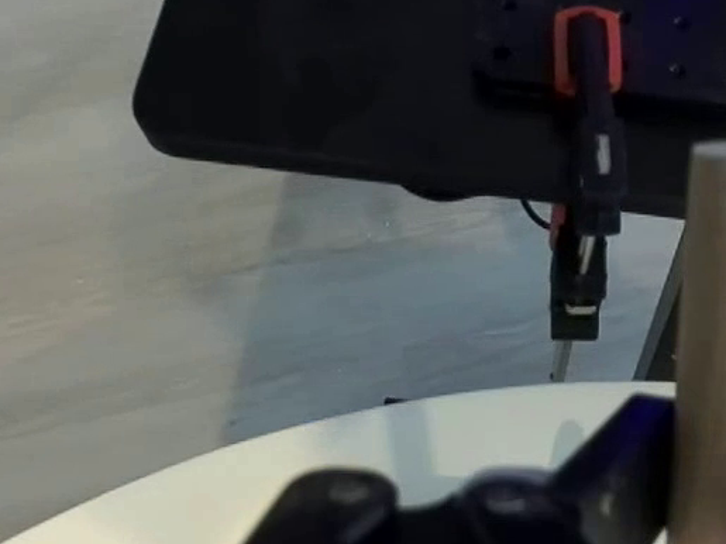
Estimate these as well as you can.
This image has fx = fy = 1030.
How much distance lies between the point located at <725, 289> and the spot at <244, 399>, point to point?

115.6 centimetres.

in the picture how much farther away the spot at <244, 399> is than the spot at <715, 460>

112.8 centimetres.

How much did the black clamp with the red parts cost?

I can't tell its price from the photo.

For this image, determine the depth of the point located at <725, 289>.

14.0 centimetres.

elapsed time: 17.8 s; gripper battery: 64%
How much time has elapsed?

17.8 s

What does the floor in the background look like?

It is a pale greyish floor with soft streaks, partly covered by shadow.

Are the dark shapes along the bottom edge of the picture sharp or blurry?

They are blurry.

